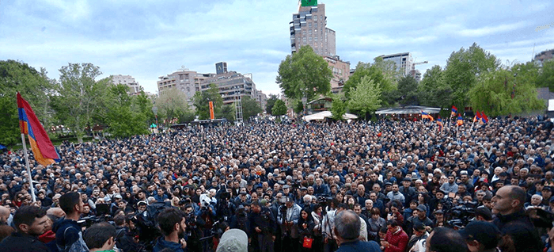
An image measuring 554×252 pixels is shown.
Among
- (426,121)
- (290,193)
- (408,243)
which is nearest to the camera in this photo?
(408,243)

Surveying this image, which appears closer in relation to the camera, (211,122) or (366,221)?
(366,221)

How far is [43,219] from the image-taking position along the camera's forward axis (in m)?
2.41

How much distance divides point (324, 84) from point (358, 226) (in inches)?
1659

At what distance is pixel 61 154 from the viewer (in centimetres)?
1683

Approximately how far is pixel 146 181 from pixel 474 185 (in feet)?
31.5

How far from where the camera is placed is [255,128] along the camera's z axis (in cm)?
2750

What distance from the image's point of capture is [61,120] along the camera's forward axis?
27734 mm

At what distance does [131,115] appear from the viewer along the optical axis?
27.4 metres

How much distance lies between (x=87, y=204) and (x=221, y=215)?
3.61 meters

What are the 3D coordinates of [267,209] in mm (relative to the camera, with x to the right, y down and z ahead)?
(-180, 1523, 4539)

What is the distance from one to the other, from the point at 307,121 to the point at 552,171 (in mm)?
26221

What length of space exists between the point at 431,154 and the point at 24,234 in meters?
12.0

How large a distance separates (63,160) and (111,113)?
1505 cm

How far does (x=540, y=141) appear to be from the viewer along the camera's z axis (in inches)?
401

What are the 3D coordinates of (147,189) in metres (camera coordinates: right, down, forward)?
(-3.76, 1.83, 7.23)

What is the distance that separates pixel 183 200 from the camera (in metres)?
4.77

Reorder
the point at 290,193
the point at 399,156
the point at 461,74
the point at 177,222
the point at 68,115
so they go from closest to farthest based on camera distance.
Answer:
the point at 177,222 → the point at 290,193 → the point at 399,156 → the point at 68,115 → the point at 461,74

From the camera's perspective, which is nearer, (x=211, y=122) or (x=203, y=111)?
(x=211, y=122)

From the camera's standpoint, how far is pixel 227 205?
5004mm

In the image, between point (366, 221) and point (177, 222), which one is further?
point (366, 221)

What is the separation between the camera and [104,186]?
8.38 meters

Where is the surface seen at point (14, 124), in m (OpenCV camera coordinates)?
(-24.61, -0.11, 23.34)
